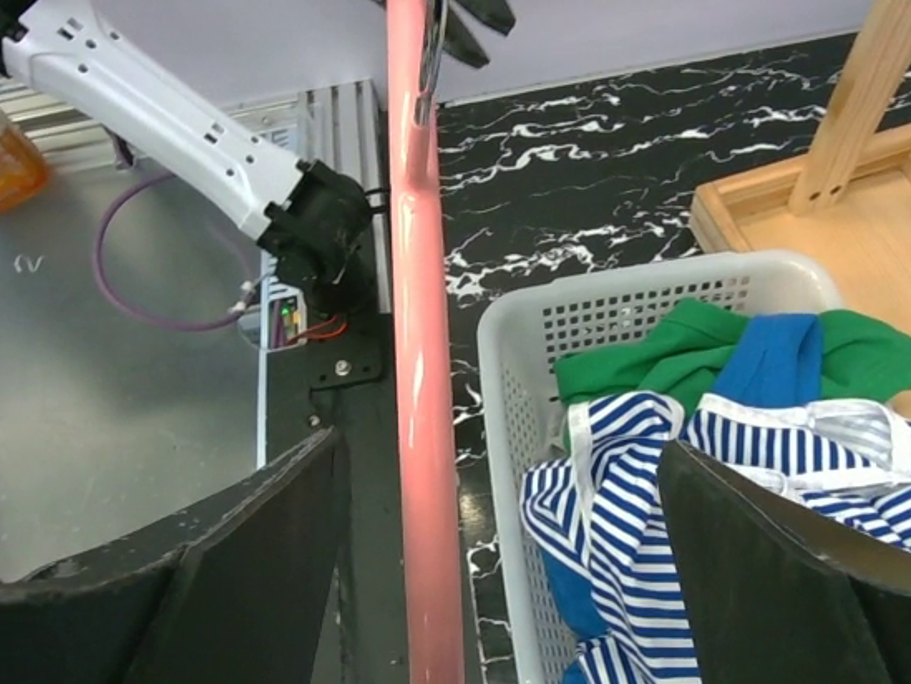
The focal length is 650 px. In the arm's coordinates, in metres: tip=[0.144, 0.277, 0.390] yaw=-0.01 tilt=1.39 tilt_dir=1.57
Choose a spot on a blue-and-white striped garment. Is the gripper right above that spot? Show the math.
Blue-and-white striped garment: pixel (631, 527)
Spot straight below the gripper: (539, 627)
Gap right in the image ≈ 0.052 m
Gap up in the image ≈ 0.037 m
Image right, in the arm's axes = (cos(yaw), sin(yaw)) = (cos(-0.01), sin(-0.01)) = (1.000, -0.010)
Image up, in the arm's axes = (-sin(yaw), cos(yaw)) = (0.010, 1.000)
Move = gap right × image right + gap up × image up = 0.052 × (1.000, -0.010) + 0.037 × (0.010, 1.000) = (0.052, 0.036) m
Goal = tip + move = (0.144, 0.277) + (0.052, 0.036) = (0.196, 0.313) m
Distance to move = √(0.052² + 0.036²) = 0.063 m
Lined up (within 0.02 m)? 0.063 ≥ 0.02, so no
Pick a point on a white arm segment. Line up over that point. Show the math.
White arm segment: pixel (150, 85)
Spot straight below the gripper: (539, 627)
Gap right in the image ≈ -0.258 m
Gap up in the image ≈ 0.341 m
Image right, in the arm's axes = (cos(yaw), sin(yaw)) = (cos(-0.01), sin(-0.01)) = (1.000, -0.010)
Image up, in the arm's axes = (-sin(yaw), cos(yaw)) = (0.010, 1.000)
Move = gap right × image right + gap up × image up = -0.258 × (1.000, -0.010) + 0.341 × (0.010, 1.000) = (-0.255, 0.344) m
Goal = tip + move = (0.144, 0.277) + (-0.255, 0.344) = (-0.111, 0.621) m
Distance to move = √((-0.255)² + 0.344²) = 0.428 m
Already lined up (within 0.02 m)? 0.428 ≥ 0.02, so no
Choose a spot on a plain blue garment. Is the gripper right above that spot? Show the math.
Plain blue garment: pixel (779, 351)
Spot straight below the gripper: (539, 627)
Gap right in the image ≈ 0.169 m
Gap up in the image ≈ 0.169 m
Image right, in the arm's axes = (cos(yaw), sin(yaw)) = (cos(-0.01), sin(-0.01)) = (1.000, -0.010)
Image up, in the arm's axes = (-sin(yaw), cos(yaw)) = (0.010, 1.000)
Move = gap right × image right + gap up × image up = 0.169 × (1.000, -0.010) + 0.169 × (0.010, 1.000) = (0.171, 0.167) m
Goal = tip + move = (0.144, 0.277) + (0.171, 0.167) = (0.315, 0.444) m
Distance to move = √(0.171² + 0.167²) = 0.239 m
Lined up (within 0.02 m)? 0.239 ≥ 0.02, so no
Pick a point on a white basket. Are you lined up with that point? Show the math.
White basket: pixel (513, 317)
Spot straight below the gripper: (539, 627)
Gap right in the image ≈ -0.012 m
Gap up in the image ≈ 0.220 m
Image right, in the arm's axes = (cos(yaw), sin(yaw)) = (cos(-0.01), sin(-0.01)) = (1.000, -0.010)
Image up, in the arm's axes = (-sin(yaw), cos(yaw)) = (0.010, 1.000)
Move = gap right × image right + gap up × image up = -0.012 × (1.000, -0.010) + 0.220 × (0.010, 1.000) = (-0.010, 0.220) m
Goal = tip + move = (0.144, 0.277) + (-0.010, 0.220) = (0.134, 0.497) m
Distance to move = √((-0.010)² + 0.220²) = 0.220 m
Lined up (within 0.02 m)? 0.220 ≥ 0.02, so no
